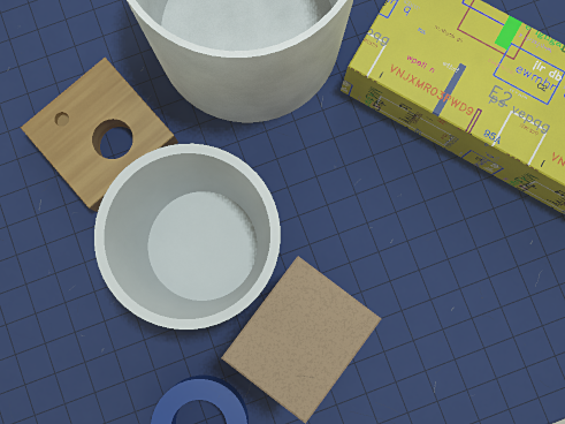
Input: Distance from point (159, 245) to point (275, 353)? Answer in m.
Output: 0.140
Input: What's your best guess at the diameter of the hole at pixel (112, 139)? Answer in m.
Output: 0.025
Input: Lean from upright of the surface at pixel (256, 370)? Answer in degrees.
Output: 90
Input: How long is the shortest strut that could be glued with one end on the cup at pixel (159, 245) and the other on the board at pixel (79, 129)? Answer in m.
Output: 0.020
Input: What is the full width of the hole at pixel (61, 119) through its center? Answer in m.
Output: 0.009
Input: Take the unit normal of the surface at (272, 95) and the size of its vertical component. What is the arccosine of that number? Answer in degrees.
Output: 89
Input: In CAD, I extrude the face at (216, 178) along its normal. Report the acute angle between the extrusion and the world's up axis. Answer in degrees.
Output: 83
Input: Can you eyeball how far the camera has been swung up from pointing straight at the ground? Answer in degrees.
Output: 7
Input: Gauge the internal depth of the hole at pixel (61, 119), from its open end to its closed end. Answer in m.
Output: 0.005
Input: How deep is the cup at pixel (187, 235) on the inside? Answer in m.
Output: 0.068
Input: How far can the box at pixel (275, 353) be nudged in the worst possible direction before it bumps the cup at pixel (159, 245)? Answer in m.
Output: 0.004
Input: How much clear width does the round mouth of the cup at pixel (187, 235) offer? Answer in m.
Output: 0.084
